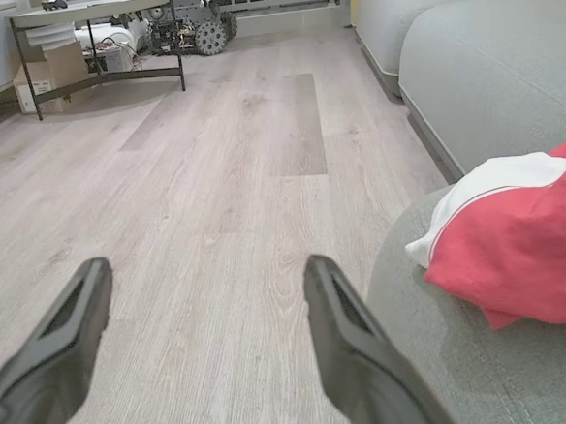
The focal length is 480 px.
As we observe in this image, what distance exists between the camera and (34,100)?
83.15 inches

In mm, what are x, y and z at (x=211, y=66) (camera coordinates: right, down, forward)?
(-423, -870, 2850)

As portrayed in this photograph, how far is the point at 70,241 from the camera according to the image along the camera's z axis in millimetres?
1170

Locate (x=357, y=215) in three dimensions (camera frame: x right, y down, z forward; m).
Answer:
(0.170, 0.008, 1.192)

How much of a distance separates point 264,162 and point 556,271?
1226mm

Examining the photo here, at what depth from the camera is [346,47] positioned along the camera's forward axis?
2.883 metres

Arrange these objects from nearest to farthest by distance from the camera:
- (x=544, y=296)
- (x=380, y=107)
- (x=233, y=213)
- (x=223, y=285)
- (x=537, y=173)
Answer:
(x=544, y=296), (x=537, y=173), (x=223, y=285), (x=233, y=213), (x=380, y=107)

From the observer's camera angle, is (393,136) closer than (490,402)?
No

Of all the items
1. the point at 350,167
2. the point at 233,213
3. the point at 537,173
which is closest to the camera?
the point at 537,173

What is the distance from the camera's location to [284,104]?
2.024m

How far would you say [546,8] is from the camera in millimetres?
1273

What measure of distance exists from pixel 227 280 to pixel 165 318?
0.157 m

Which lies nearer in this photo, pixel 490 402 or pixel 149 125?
pixel 490 402

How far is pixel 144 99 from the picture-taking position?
2.329 meters

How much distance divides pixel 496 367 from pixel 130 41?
3.197m

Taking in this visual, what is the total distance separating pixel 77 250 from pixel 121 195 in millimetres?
288

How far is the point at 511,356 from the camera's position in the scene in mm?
348

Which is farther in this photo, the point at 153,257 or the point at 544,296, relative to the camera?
the point at 153,257

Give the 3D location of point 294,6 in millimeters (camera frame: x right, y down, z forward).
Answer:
(86, -1626, 3846)

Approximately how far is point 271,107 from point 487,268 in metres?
1.719

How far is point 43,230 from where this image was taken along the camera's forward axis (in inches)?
48.27

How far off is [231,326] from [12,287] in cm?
52.1

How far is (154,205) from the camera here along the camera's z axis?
1308 millimetres
